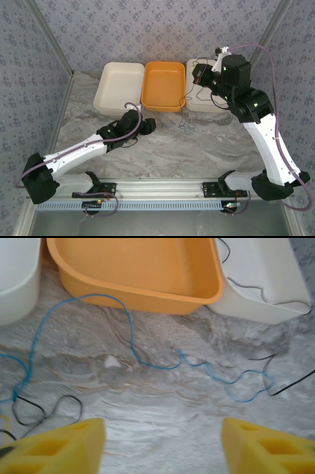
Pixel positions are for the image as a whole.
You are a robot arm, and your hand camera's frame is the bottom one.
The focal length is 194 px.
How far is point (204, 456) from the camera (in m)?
0.283
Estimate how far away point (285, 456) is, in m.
0.059
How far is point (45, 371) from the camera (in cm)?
22.8
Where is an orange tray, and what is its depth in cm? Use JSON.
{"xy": [138, 291], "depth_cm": 23.3}
